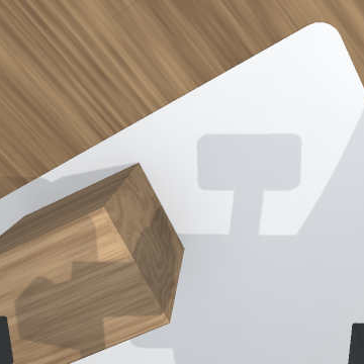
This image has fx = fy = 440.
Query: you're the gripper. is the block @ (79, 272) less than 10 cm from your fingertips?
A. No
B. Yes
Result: B. Yes
